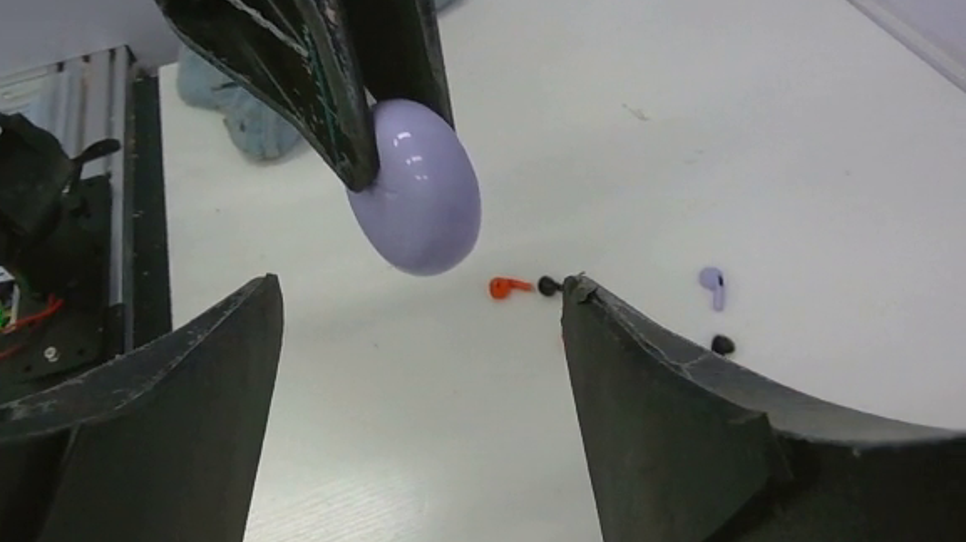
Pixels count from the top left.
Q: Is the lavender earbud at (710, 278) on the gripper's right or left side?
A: Right.
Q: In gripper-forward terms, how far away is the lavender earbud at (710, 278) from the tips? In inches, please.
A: 7.1 inches.
